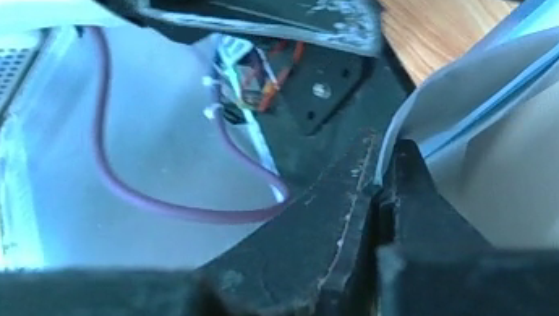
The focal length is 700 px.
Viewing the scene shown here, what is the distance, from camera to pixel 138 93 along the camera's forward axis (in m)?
0.673

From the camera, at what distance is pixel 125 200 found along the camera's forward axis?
0.669 m

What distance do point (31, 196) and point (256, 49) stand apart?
0.407 meters

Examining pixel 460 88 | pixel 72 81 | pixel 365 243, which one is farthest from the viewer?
pixel 72 81

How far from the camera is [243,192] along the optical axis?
1.736ft

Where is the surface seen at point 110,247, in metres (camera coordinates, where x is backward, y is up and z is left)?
(-0.679, -0.077, 0.146)

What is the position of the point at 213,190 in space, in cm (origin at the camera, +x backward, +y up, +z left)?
(-56.0, -2.3, 4.8)

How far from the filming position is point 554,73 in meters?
0.138

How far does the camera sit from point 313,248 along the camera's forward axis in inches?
3.50

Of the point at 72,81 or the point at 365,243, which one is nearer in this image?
the point at 365,243

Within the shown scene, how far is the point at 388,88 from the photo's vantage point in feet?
1.396

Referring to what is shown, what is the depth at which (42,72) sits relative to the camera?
0.861 metres

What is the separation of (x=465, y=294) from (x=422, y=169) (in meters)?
0.090

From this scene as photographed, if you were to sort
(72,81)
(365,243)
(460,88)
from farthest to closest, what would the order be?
(72,81)
(460,88)
(365,243)

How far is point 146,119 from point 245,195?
17.2 cm

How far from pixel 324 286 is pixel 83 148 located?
70.6 cm

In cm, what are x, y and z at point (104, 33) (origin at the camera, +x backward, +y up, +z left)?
(-74.7, 13.0, 17.5)

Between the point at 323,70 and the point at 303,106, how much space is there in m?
0.029

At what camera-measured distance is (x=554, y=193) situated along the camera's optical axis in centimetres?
13.9

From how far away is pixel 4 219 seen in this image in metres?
0.886

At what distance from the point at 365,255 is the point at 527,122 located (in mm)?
68
